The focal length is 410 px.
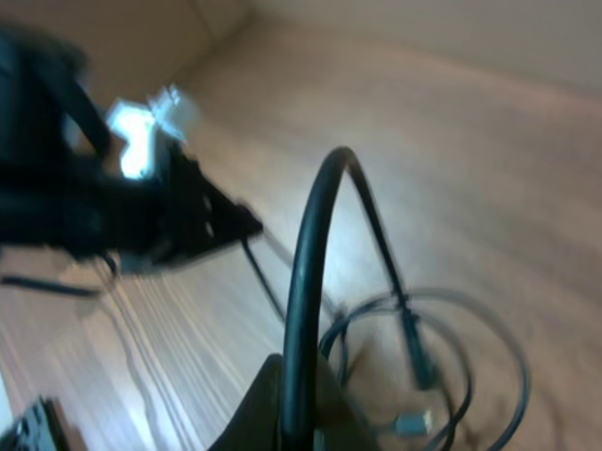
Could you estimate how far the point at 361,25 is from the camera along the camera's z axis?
2.258 ft

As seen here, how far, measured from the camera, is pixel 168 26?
800 mm

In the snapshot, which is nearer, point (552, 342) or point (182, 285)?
point (552, 342)

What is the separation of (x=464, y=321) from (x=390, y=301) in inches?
3.03

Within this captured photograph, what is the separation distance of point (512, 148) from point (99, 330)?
23.54 inches

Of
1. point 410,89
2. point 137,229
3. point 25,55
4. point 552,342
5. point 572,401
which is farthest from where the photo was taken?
point 410,89

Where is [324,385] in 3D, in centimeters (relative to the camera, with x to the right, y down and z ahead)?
(0.4, 2.9, 7.5)

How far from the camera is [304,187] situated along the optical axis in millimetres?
572

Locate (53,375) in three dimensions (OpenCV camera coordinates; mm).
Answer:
(-348, 211, 565)

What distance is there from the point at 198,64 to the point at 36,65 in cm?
72.1

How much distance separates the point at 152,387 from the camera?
497mm

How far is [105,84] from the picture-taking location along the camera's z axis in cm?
77.9

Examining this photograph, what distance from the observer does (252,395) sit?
71 millimetres

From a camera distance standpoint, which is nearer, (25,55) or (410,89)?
(25,55)

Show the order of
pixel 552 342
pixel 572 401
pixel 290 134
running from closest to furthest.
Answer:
pixel 572 401, pixel 552 342, pixel 290 134

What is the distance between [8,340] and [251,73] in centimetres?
61.4

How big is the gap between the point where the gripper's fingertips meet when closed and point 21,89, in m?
0.190

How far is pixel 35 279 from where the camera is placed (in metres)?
0.686

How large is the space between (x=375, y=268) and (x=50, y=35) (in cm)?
67.2

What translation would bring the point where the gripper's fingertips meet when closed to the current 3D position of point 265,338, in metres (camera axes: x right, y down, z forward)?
(-0.041, 0.098, 0.380)

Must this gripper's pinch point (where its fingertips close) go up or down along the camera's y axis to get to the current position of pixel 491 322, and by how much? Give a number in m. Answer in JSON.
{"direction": "down", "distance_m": 0.060}

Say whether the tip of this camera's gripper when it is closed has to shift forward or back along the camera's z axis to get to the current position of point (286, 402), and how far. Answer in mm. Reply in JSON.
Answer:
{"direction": "back", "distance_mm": 26}

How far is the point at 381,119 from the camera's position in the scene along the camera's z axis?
585 mm

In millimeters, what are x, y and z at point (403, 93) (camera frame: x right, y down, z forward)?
(150, -194, 596)

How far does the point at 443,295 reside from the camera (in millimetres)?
427
